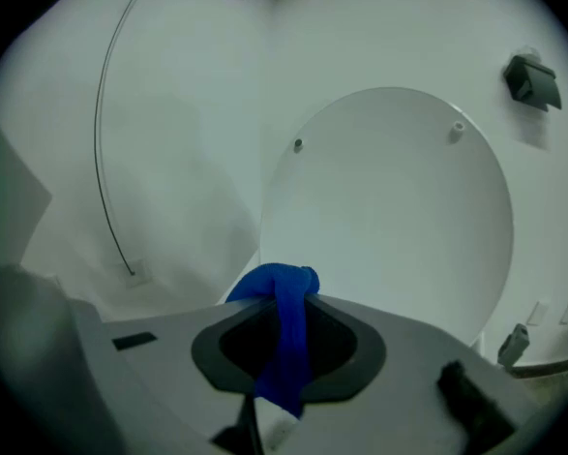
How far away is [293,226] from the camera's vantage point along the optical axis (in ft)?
0.796

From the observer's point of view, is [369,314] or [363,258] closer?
[369,314]

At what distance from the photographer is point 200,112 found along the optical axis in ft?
1.462

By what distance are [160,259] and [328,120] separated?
2.157 feet

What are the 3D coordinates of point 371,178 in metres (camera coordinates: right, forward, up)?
(0.118, 0.173, 0.066)

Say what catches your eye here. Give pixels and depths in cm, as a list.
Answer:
- raised lid [395,218]: 15.4 cm

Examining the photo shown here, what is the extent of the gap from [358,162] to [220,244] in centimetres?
62.6

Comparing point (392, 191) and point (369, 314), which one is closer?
point (369, 314)

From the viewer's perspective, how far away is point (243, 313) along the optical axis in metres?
0.072

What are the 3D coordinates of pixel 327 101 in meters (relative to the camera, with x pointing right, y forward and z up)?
(0.164, 0.437, 0.484)

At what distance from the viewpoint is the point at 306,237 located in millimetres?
229

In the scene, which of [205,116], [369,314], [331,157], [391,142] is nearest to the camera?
[369,314]

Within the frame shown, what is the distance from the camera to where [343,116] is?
188 millimetres

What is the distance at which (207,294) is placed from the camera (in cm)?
61.3

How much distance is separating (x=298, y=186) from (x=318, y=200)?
0.045 m

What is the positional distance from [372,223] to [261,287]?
157 mm

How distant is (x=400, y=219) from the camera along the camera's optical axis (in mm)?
150

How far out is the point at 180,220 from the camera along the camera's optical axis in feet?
1.606
